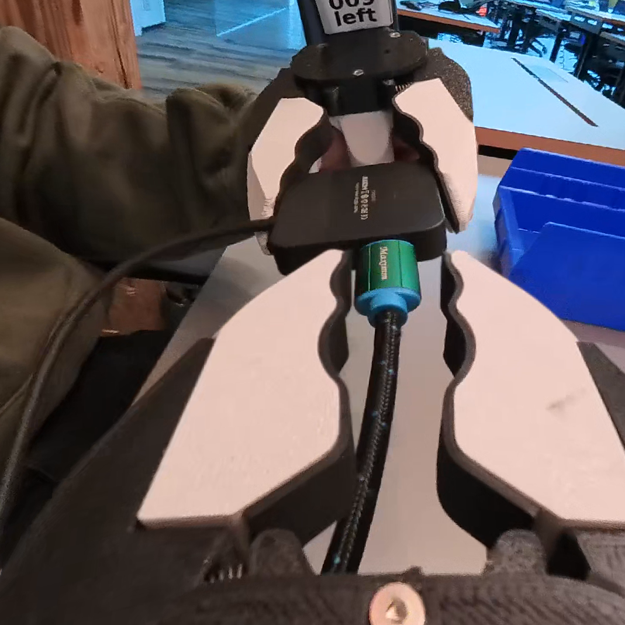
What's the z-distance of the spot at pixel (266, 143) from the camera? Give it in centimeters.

21.6 cm.

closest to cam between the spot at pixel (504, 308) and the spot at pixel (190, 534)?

The spot at pixel (190, 534).

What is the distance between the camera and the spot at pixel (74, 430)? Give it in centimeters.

34.9 cm.

